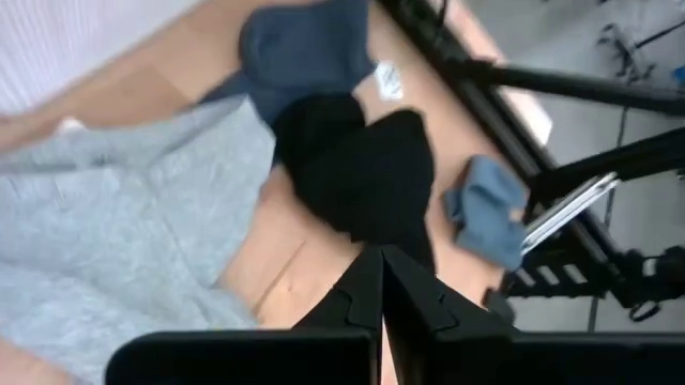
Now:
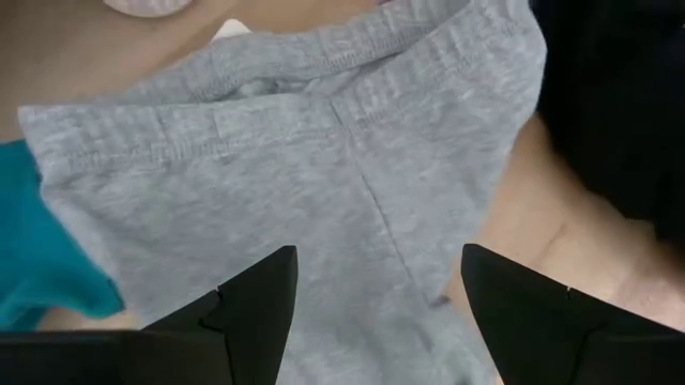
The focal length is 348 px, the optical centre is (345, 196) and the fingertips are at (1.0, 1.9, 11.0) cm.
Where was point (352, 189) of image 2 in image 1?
[154, 221]
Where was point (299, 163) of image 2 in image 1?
[117, 207]
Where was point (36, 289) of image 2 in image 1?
out of view
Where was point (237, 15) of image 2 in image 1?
[76, 112]
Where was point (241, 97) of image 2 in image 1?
[76, 170]
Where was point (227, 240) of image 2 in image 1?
[63, 258]
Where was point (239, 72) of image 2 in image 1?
[75, 155]
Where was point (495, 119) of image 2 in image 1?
[246, 178]
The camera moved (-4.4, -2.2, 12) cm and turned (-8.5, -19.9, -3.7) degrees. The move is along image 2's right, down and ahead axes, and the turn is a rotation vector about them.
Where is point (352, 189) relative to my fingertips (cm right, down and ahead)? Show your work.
Match in image 1: (154, 221)
Lens distortion: small
With the camera's turn undone = (154, 221) rotated by (8.5, 19.9, 3.7) degrees = (291, 162)
Disparity in x = 291 - 352 = -61 px
Pixels from centre = 291 - 345 = -54 px
Depth = (focal length · move right - pixels from centre · move ahead) / disparity = (348 · (-4.4) - (-54) · 12) / (-61) = (-1531.2 - (-648)) / (-61) = -883.2 / (-61) = 14.5 cm
Right of the camera = (x - centre x) · depth / focal length = (352 - 345) · 14.5 / 348 = 0.3 cm
Down from the camera = (y - centre y) · depth / focal length = (189 - 196) · 14.5 / 348 = -0.3 cm
From the fingertips = (right, down, depth) - fingertips = (0.3, -0.3, 14.5) - (1.0, 1.9, 11.0) = (-0.7, -2.2, 3.5) cm
Between the fingers? no
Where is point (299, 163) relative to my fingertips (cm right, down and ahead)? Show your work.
Match in image 1: (117, 207)
Lens distortion: small, but the point shifts too little to triangulate reliably
Depth ≈ 13.8 cm
Right of the camera = (x - centre x) · depth / focal length = (299 - 345) · 13.8 / 348 = -1.8 cm
Down from the camera = (y - centre y) · depth / focal length = (163 - 196) · 13.8 / 348 = -1.3 cm
From the fingertips = (right, down, depth) - fingertips = (-1.8, -1.3, 13.8) - (1.0, 1.9, 11.0) = (-2.8, -3.2, 2.8) cm
Between the fingers? no
